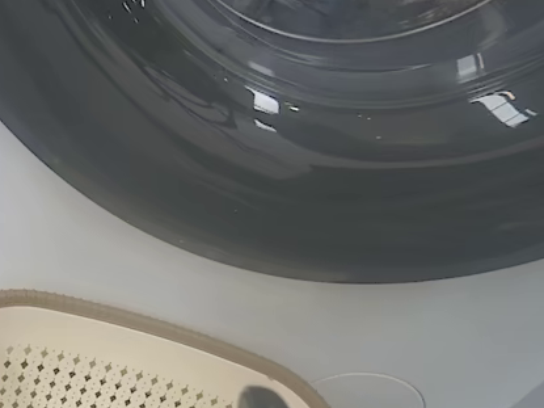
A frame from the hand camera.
**Give me the depth of the surface at <233, 11>. A rough figure will do.**
Roughly 343 mm

**In this picture, how far from the camera is the surface at <226, 125>? A rough figure will do.**
Roughly 336 mm

**Distance from camera to the surface at <340, 147>: does it exceed 200 mm? Write 1 for yes and 0 for no.**
1

